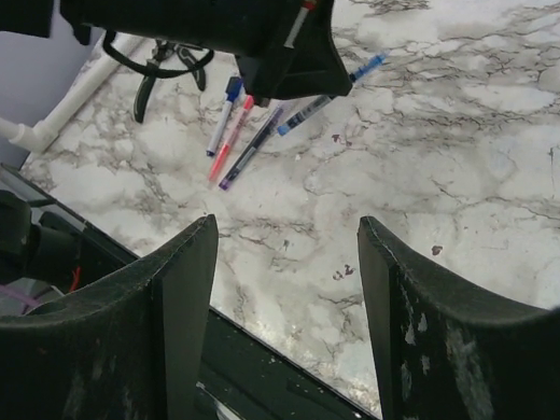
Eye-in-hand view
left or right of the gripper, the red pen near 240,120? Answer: left
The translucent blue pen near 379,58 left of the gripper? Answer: no
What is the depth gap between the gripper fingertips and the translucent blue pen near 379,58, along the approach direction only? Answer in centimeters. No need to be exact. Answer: 30 centimeters
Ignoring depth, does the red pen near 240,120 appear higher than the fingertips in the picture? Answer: yes
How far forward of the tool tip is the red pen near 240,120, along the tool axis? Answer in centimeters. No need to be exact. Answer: 29 centimeters
